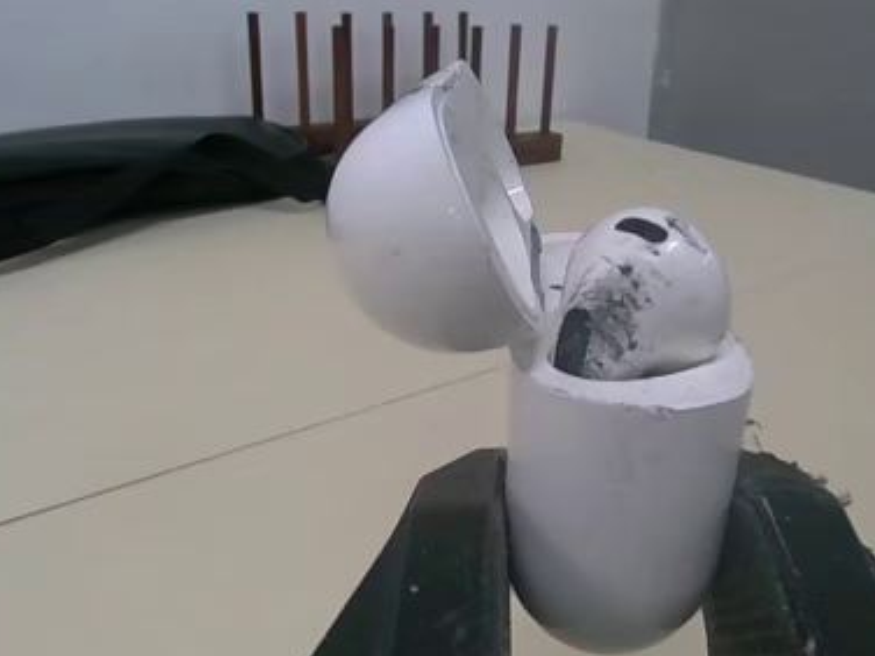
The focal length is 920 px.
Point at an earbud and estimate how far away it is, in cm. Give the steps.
Pixel: (648, 294)
Opposite edges: (634, 377), (663, 209)
Size in the image = √((663 - 634)² + (377 - 209)²) = 170 px
Real size ≈ 1.4 cm
Depth = focal length × real size / size in the image = 920 × 1.4 / 170 = 7.6 cm
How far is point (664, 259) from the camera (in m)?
0.073
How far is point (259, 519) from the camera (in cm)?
25.2
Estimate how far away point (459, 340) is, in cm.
7.5
